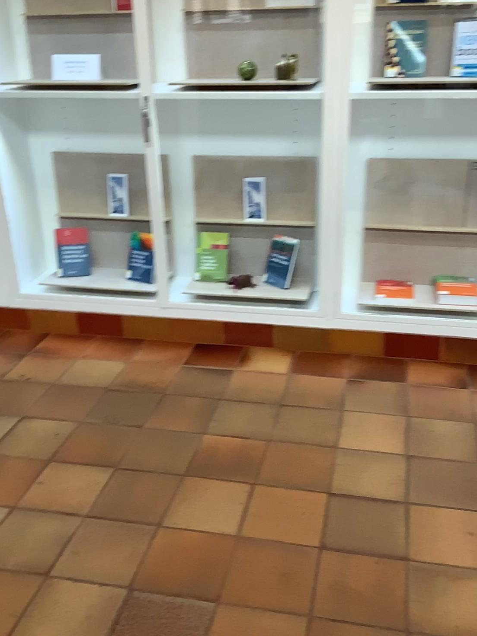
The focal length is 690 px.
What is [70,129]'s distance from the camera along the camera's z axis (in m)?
3.40

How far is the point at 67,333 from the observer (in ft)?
11.1

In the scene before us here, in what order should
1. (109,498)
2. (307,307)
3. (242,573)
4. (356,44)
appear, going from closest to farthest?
(242,573) → (109,498) → (356,44) → (307,307)

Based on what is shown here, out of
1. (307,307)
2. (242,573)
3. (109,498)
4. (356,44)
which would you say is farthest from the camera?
(307,307)

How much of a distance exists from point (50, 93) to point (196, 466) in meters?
1.90

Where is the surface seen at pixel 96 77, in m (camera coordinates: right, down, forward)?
(-0.65, -1.11, 3.16)

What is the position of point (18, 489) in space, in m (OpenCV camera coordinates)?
(-0.73, 0.57, 2.33)

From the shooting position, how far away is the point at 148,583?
1.94 meters

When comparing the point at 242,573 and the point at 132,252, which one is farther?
the point at 132,252

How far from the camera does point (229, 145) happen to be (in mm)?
3266

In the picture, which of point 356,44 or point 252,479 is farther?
point 356,44

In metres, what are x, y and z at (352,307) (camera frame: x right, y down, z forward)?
(0.54, -0.05, 3.26)

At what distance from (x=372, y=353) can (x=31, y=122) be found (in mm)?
2019

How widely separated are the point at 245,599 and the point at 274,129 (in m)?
2.12

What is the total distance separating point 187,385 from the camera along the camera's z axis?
2.94 meters

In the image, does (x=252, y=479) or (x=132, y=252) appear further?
(x=132, y=252)

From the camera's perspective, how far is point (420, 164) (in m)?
3.13

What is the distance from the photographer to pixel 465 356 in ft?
10.0

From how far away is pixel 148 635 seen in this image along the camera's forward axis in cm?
178

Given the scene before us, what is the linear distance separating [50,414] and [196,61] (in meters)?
1.67

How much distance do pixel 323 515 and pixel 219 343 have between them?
1252mm

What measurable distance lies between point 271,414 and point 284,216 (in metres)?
1.09

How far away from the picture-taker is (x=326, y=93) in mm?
3058
